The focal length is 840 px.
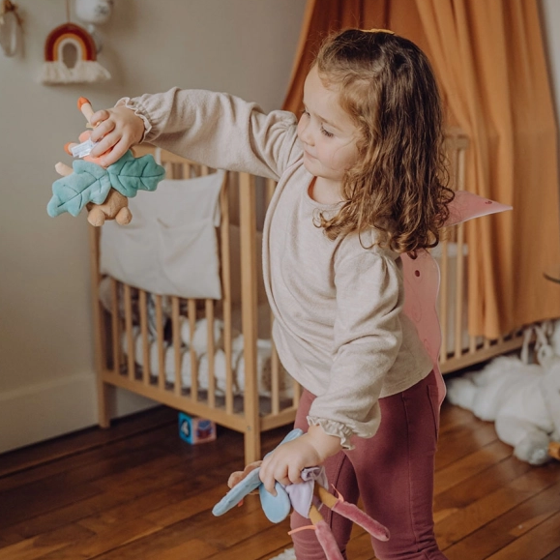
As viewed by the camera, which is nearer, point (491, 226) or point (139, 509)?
point (139, 509)

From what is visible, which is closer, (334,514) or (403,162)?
(403,162)

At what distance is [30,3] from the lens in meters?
2.25

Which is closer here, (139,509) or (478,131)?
(139,509)

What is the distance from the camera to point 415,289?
1.20 meters

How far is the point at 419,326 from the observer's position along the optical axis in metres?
1.19

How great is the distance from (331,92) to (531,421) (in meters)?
1.62

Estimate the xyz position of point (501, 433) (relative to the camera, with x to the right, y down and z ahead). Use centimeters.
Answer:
(62, 43, 235)

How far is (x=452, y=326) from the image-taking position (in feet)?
8.75

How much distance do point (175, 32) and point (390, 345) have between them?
6.13 feet

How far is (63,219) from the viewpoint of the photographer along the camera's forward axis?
94.8 inches

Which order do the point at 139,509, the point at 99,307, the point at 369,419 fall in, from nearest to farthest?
1. the point at 369,419
2. the point at 139,509
3. the point at 99,307

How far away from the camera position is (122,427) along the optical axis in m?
2.52

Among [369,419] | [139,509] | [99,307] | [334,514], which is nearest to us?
[369,419]

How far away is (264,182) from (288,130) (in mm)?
1718

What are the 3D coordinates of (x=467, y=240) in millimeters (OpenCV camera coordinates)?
(604, -128, 2696)

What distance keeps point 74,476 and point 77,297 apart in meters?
0.56

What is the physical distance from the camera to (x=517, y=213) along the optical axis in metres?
2.77

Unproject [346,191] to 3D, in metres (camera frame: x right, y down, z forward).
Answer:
(0.08, -0.11, 1.03)

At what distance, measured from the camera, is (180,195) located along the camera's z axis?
7.12ft

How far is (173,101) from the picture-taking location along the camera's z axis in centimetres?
113

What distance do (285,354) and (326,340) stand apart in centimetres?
11

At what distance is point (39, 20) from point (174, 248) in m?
0.73
